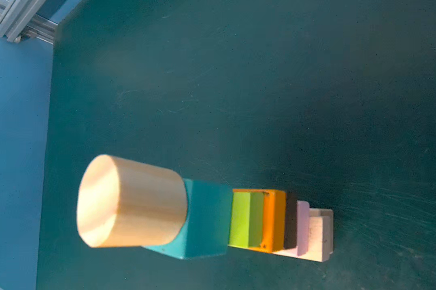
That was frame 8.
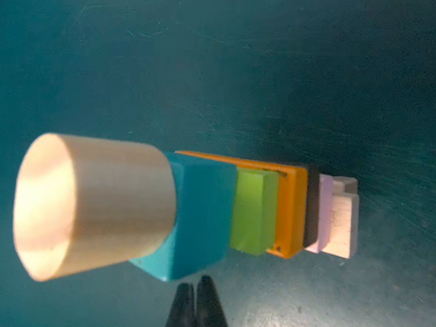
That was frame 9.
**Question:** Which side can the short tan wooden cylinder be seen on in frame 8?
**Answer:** Left

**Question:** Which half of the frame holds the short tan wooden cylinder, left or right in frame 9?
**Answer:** Left

